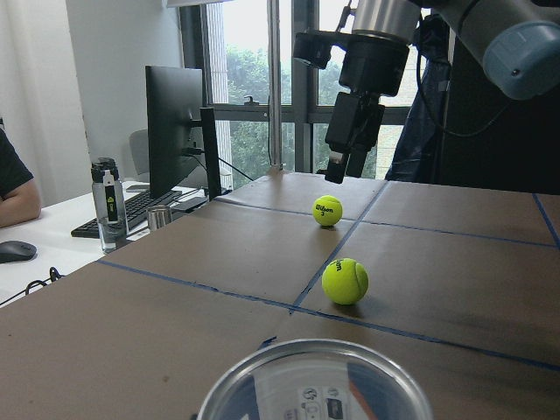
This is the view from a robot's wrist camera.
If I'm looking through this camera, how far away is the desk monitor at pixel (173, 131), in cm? about 109.7 cm
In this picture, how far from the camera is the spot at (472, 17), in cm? about 44.5 cm
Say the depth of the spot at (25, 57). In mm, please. about 2161 mm
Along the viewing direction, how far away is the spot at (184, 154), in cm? about 119.6 cm
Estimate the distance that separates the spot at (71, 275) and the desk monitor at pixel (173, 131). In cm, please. about 51.3 cm
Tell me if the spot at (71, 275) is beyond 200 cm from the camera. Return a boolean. false
